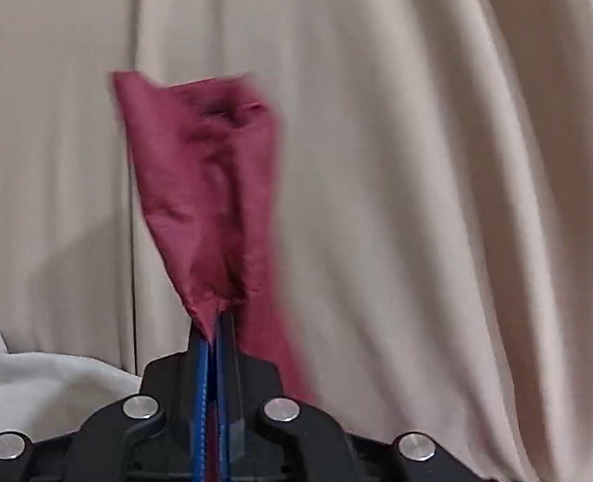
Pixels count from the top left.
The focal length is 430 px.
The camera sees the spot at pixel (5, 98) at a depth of 326 mm.
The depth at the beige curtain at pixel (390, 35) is 348 mm.
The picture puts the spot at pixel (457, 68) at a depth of 345 mm.
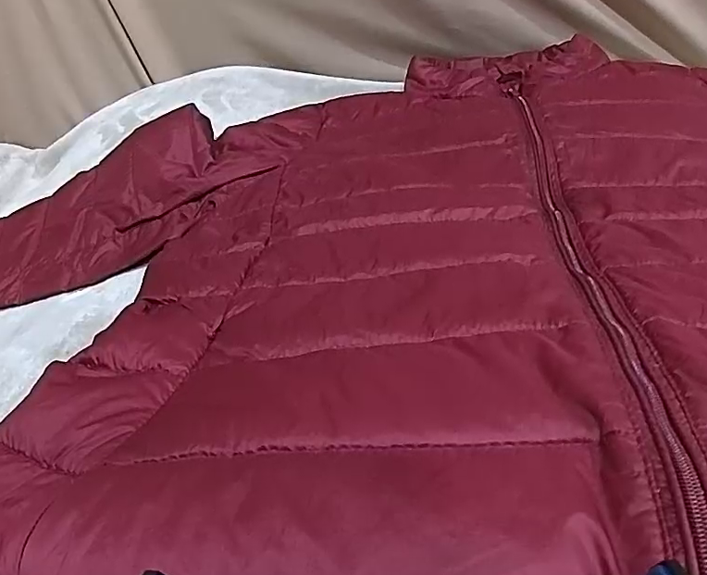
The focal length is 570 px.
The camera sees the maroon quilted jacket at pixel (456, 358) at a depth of 190 mm.
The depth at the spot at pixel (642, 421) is 150 mm.
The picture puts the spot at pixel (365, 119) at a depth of 430 mm.
